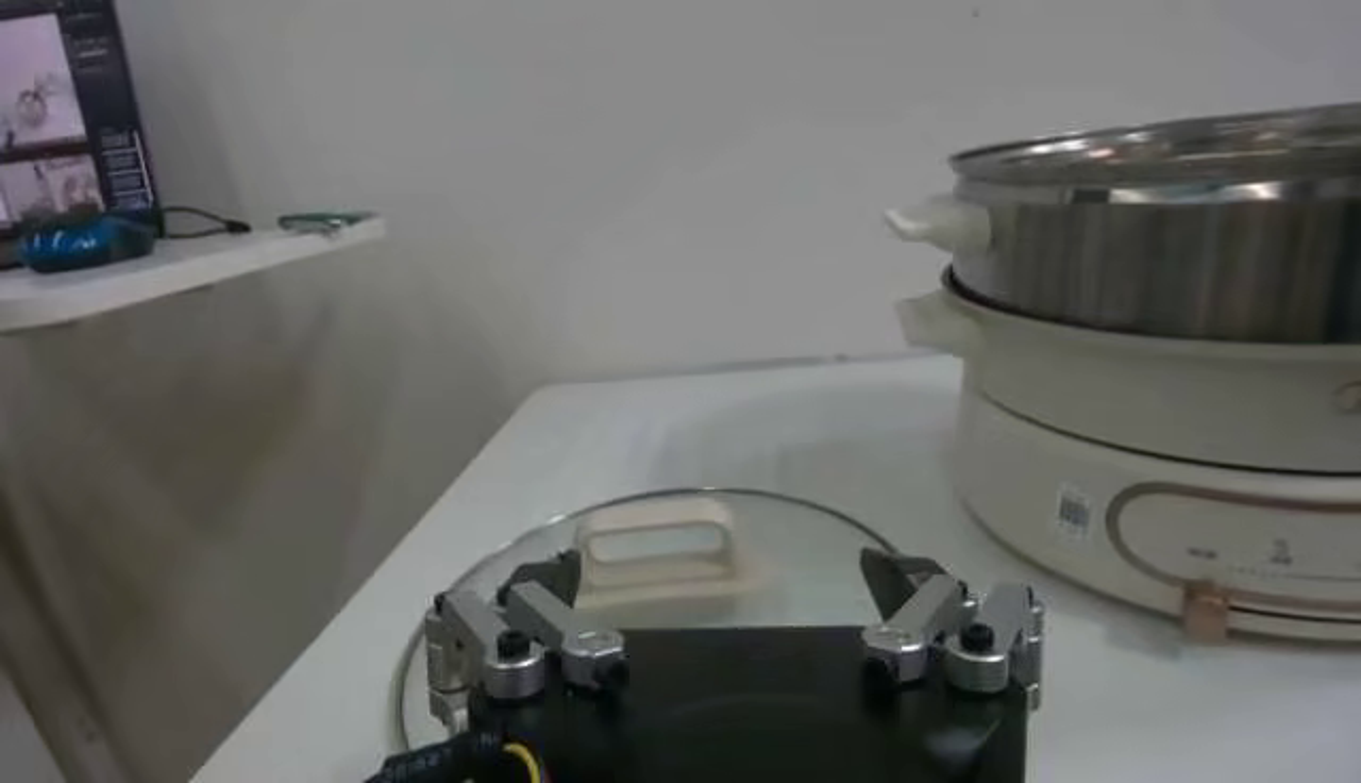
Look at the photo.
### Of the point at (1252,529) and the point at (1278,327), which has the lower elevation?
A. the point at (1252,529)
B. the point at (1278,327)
A

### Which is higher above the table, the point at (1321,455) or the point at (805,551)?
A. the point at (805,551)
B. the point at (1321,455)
B

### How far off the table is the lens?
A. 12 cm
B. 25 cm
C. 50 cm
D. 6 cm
B

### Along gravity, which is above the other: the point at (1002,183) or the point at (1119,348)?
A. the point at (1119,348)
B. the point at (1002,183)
B

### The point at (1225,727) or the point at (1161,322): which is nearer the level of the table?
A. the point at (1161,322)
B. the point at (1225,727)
B

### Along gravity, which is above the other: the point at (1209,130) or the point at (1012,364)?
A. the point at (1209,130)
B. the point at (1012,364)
A

